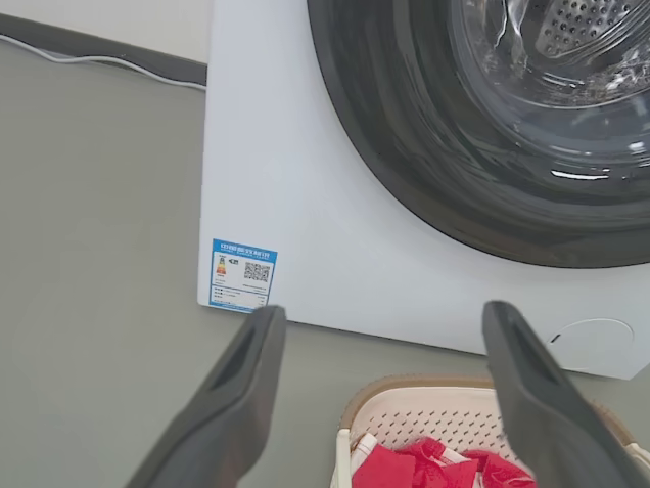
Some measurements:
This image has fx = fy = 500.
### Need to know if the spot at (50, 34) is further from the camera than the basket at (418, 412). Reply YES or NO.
YES

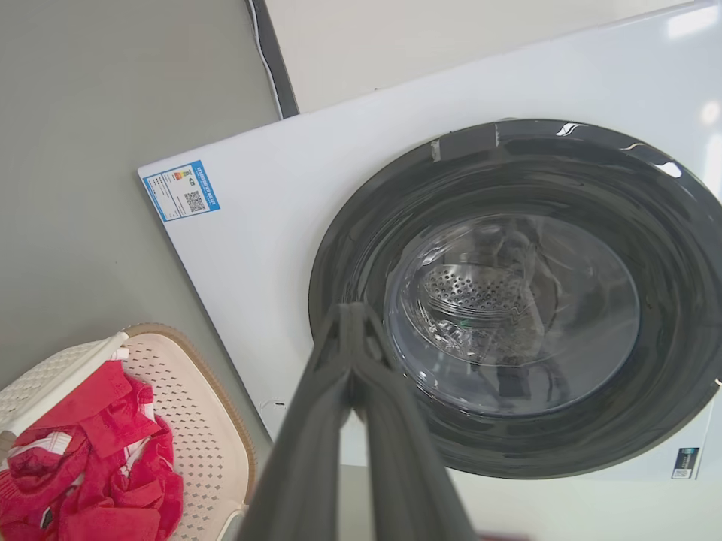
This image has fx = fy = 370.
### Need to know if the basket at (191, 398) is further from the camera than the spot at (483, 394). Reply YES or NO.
NO

